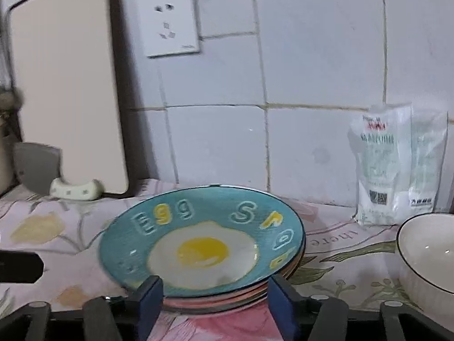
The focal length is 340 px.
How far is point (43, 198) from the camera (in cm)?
56.2
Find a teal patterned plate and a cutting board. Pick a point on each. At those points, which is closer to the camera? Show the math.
Teal patterned plate: at (210, 240), depth ≈ 36.4 cm
Cutting board: at (61, 31), depth ≈ 44.0 cm
Comparison: 36.4 < 44.0
Closer to the camera: teal patterned plate
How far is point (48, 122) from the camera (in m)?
0.529
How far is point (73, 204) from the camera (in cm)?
50.4
